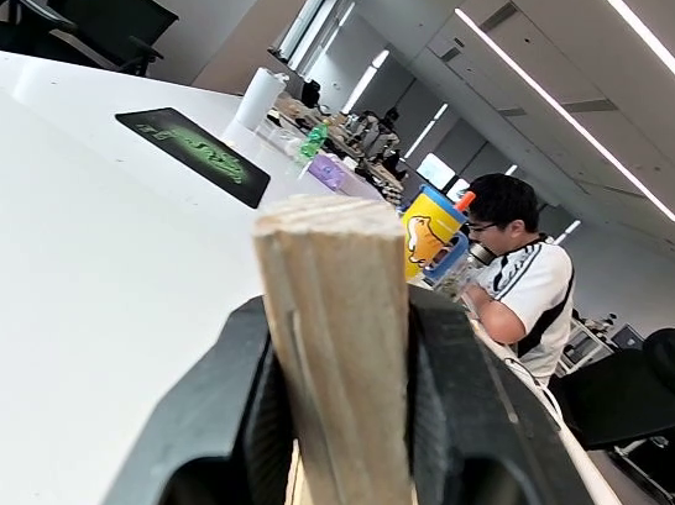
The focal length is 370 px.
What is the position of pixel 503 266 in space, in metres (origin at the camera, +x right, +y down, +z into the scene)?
(0.505, 0.042, 1.126)

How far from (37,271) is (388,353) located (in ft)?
0.93

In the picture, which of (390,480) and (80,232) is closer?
(390,480)

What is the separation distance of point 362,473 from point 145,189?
0.45 meters

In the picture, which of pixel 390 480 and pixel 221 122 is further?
pixel 221 122

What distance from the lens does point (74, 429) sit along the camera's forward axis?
188 millimetres

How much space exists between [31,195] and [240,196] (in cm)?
32.5

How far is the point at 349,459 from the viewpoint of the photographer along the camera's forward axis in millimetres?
72

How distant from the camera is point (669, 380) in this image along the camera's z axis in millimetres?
1101

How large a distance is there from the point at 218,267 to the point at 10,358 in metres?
0.21

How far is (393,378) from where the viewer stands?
6.6 cm

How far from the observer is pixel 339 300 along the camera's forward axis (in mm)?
63

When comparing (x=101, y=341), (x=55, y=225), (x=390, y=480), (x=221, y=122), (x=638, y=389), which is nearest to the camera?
(x=390, y=480)

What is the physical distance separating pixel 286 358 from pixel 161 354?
230 millimetres

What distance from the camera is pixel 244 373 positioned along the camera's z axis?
0.06m

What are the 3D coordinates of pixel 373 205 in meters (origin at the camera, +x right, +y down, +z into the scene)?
(0.007, -0.009, 0.075)

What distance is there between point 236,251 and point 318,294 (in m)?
0.41

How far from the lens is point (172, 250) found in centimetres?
37.3

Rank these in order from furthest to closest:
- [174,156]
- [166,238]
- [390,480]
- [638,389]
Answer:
1. [638,389]
2. [174,156]
3. [166,238]
4. [390,480]

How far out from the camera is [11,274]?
0.24 meters

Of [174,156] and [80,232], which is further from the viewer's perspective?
[174,156]

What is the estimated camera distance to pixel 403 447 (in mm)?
69

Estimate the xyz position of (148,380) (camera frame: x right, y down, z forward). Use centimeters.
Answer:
(-12.0, 8.2, 23.7)
